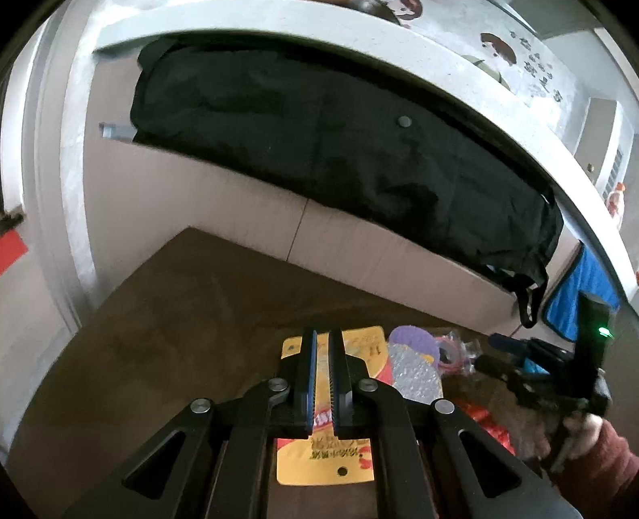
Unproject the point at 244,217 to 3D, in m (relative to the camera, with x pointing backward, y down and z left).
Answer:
(-0.325, -0.058, 0.102)

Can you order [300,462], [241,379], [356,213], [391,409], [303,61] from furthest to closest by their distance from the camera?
[356,213] > [303,61] > [241,379] > [300,462] > [391,409]

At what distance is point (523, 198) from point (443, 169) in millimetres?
133

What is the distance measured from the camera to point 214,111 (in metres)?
0.24

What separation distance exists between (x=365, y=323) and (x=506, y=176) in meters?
0.26

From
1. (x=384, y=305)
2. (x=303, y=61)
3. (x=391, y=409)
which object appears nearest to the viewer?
(x=391, y=409)

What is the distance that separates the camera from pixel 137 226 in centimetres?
36.1

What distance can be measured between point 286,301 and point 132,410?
0.20m

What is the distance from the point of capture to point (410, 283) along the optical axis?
0.34 meters

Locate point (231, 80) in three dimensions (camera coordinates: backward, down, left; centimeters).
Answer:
(-22.0, -20.9, 10.2)

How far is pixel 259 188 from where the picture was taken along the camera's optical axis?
302 millimetres

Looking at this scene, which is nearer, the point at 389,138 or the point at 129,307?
the point at 129,307

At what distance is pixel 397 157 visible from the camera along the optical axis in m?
0.24

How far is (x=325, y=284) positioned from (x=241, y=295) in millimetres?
116

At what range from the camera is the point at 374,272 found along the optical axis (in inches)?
13.24

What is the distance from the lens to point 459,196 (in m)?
0.25

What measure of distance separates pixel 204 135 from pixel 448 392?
1.421ft

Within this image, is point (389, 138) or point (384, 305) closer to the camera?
point (389, 138)

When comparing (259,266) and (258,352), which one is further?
(259,266)

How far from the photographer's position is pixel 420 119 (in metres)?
0.22

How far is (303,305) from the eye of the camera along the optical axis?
284 millimetres

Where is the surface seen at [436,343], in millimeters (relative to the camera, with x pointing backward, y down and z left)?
(-280, 106, -150)

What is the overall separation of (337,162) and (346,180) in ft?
0.07
